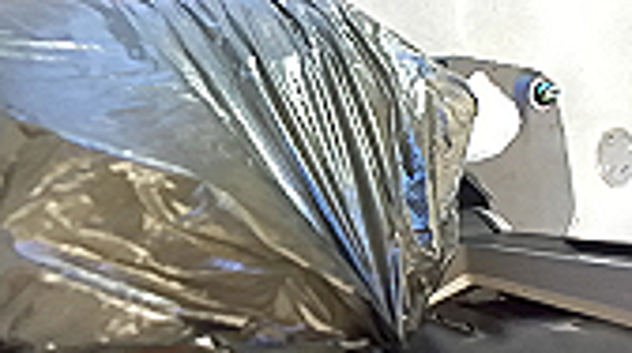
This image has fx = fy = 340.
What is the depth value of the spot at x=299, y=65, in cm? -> 14.5 centimeters
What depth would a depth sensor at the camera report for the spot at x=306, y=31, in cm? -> 15.5 centimeters
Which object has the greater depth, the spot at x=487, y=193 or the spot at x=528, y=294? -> the spot at x=487, y=193
